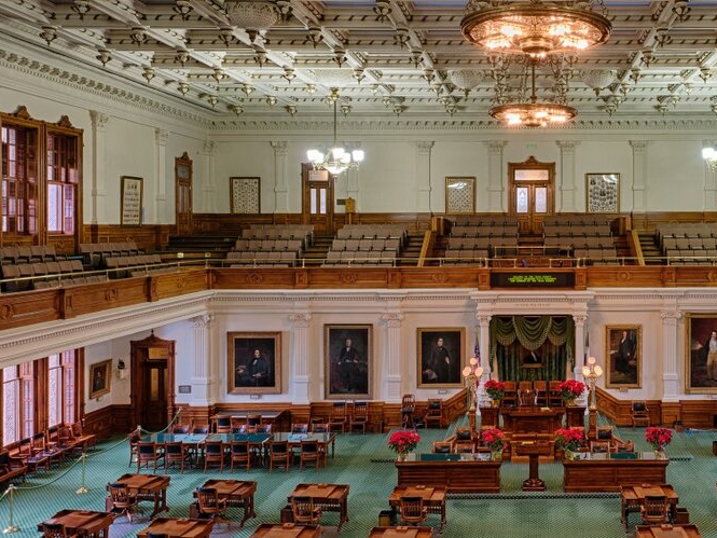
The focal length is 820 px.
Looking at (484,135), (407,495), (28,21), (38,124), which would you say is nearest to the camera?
(407,495)

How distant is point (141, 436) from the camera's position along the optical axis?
19.5 metres

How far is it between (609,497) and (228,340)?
1037 cm

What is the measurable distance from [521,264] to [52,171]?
10197 mm

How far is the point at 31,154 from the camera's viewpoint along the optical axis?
59.2 ft

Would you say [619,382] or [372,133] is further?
[372,133]

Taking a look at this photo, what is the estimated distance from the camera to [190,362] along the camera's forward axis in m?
20.3

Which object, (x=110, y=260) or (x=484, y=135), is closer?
(x=110, y=260)

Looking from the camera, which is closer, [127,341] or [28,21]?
[28,21]

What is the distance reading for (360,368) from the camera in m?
19.9

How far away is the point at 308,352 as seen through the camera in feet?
65.6

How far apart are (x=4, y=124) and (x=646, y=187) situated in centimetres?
1629

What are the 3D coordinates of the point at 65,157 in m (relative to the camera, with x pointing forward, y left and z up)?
(19.28, 6.13, 2.39)

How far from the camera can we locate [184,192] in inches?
971

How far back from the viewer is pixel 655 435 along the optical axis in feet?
46.6

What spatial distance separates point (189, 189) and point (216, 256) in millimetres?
2874

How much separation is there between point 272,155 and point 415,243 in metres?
5.80

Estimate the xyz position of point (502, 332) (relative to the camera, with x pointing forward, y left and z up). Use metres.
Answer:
(19.37, -3.48, -1.54)

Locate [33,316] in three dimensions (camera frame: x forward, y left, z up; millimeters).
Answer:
(13394, 4685, -708)

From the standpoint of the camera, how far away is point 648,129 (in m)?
23.1

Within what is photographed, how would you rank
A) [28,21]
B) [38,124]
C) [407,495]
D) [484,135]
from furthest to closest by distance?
1. [484,135]
2. [38,124]
3. [28,21]
4. [407,495]

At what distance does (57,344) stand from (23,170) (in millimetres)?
5295

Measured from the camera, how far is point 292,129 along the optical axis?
25.3 meters
